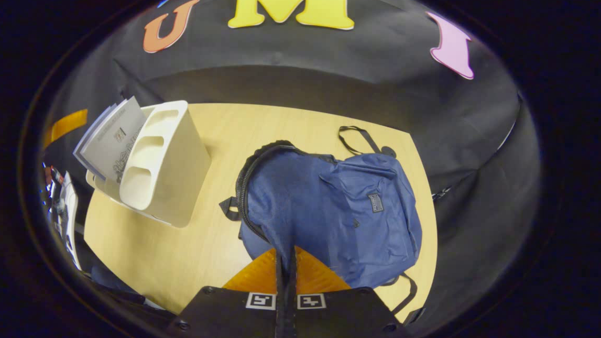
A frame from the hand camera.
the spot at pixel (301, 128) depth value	47.4 centimeters.
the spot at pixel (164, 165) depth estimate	19.0 centimeters.
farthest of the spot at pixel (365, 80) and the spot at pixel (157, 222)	The spot at pixel (365, 80).
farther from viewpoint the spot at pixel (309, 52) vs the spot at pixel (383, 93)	The spot at pixel (383, 93).
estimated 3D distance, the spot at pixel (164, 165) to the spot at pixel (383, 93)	53.8 centimeters.
